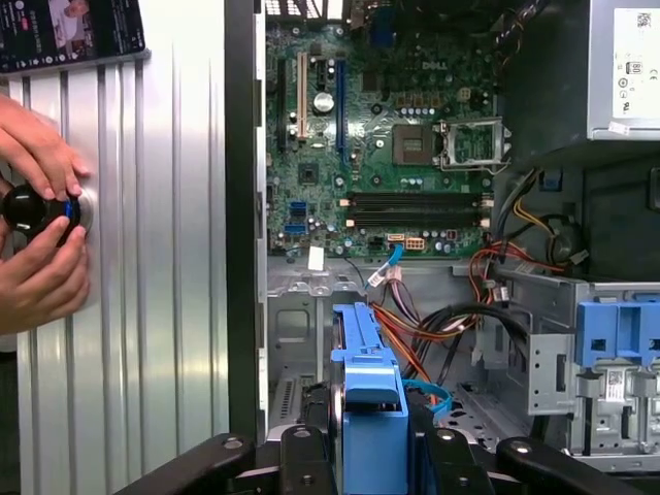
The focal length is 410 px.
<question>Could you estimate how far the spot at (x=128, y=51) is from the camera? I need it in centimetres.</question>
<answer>42.3 cm.</answer>
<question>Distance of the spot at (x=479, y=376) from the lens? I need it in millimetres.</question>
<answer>461 mm.</answer>
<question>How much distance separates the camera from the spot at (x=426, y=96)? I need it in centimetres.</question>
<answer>42.8 cm.</answer>
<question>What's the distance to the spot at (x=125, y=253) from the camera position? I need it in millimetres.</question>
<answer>445 mm.</answer>
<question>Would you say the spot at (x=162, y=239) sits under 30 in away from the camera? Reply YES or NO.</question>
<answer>YES.</answer>
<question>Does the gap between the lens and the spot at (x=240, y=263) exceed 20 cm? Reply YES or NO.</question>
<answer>YES.</answer>
